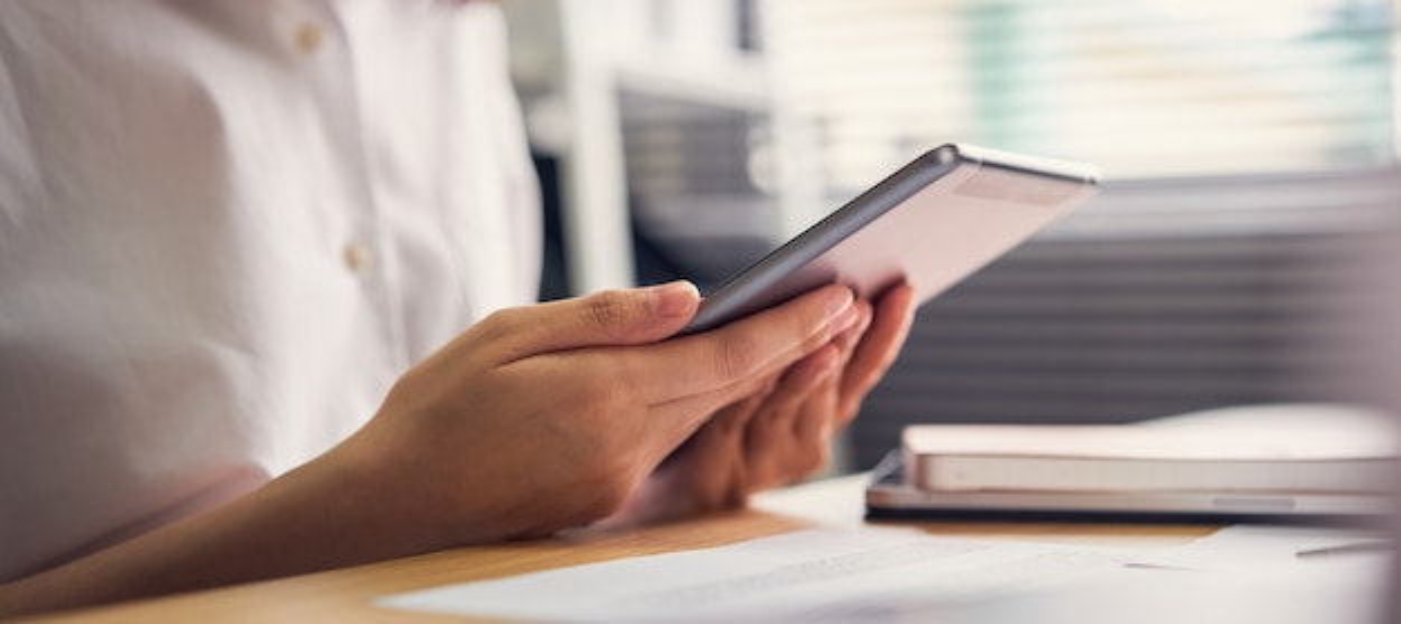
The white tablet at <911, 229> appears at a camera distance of one hundred centimetres.
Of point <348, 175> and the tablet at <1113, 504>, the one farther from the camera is point <348, 175>.
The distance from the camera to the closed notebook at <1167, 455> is one hundred five centimetres.
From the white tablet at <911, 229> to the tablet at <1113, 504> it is fifteen centimetres.
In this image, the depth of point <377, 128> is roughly one hundred twenty-four centimetres.
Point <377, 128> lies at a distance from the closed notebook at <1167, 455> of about forty-two centimetres.
